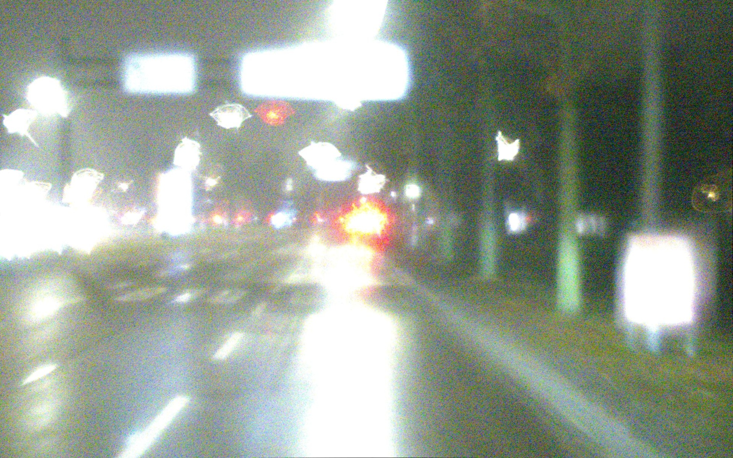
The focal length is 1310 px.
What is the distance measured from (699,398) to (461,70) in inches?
1119

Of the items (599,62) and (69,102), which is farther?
(69,102)

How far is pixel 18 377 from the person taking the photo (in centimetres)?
1194

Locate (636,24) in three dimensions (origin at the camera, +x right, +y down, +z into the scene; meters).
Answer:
(3.72, -2.71, 17.81)

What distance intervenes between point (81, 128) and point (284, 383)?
10.6 metres

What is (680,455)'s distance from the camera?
304 inches

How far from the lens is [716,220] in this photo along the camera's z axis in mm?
45674

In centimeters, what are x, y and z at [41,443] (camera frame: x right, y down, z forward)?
(-212, 143, 861)

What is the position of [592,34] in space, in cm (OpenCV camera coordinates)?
(313, -258, 1794)

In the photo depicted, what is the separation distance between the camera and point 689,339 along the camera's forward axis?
15520mm

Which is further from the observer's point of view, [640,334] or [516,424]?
[640,334]

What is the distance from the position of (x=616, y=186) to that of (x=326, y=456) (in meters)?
21.1

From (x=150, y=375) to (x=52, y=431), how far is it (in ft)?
113

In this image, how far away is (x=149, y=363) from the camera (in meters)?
43.0

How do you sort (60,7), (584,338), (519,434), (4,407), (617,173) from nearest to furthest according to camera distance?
(519,434)
(4,407)
(584,338)
(60,7)
(617,173)

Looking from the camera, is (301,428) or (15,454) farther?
(301,428)

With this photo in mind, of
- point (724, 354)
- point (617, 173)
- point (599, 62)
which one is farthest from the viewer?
point (617, 173)

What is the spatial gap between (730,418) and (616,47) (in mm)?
10498

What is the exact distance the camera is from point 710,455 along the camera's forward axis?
7663 millimetres

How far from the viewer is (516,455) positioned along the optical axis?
8366mm

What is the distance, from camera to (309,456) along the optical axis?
4266 centimetres

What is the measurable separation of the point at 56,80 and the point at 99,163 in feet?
9.67

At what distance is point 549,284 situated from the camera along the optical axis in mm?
27051
